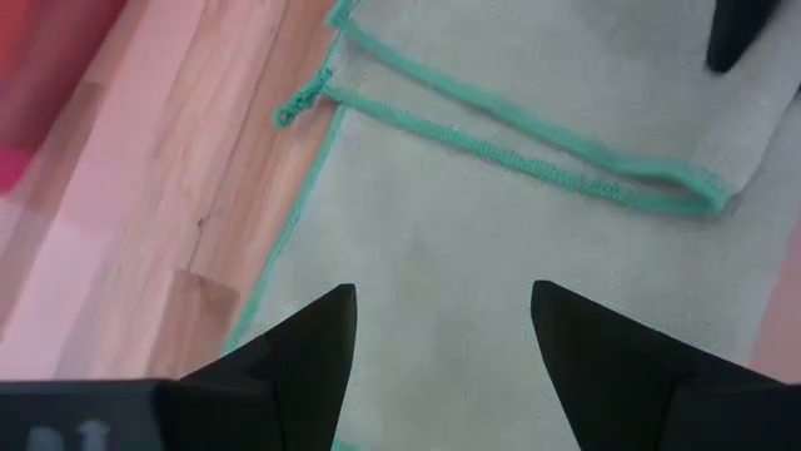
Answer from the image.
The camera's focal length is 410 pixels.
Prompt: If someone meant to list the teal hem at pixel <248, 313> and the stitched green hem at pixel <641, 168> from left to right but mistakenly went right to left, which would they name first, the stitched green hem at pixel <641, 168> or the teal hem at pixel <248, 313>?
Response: the stitched green hem

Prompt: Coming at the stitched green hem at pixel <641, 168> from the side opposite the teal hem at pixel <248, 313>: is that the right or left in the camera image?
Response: right

